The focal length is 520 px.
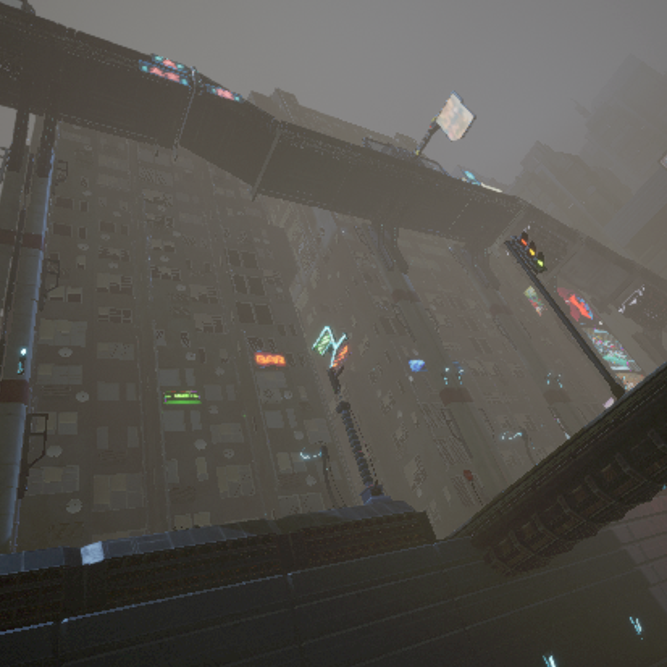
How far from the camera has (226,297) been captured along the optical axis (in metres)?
39.6

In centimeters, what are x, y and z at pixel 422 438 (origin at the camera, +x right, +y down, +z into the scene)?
(667, 758, 3829)

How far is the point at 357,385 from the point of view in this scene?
146 feet

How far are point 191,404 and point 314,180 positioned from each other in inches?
702

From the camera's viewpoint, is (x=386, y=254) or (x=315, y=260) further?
(x=315, y=260)

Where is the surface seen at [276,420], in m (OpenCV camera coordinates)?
(-3.37, 5.29, 33.18)

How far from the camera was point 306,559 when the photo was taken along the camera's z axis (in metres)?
17.8

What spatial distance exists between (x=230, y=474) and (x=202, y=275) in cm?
1614

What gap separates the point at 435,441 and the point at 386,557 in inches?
787

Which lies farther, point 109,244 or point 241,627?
point 109,244

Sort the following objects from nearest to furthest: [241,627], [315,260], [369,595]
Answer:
1. [241,627]
2. [369,595]
3. [315,260]

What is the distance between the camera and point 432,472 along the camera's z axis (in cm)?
3717

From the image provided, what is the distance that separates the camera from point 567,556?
2217cm

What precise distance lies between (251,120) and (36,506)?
80.7 ft

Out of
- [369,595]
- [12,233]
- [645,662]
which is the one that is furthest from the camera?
[12,233]

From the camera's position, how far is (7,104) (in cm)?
3191

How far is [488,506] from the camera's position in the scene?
18797 mm

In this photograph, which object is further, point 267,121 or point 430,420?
point 430,420

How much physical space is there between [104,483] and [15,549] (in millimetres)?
5533

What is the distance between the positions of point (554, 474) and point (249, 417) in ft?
66.0

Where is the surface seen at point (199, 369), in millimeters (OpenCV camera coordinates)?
(-8139, 2051, 33089)

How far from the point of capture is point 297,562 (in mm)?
17589

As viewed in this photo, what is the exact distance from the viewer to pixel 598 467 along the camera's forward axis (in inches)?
646
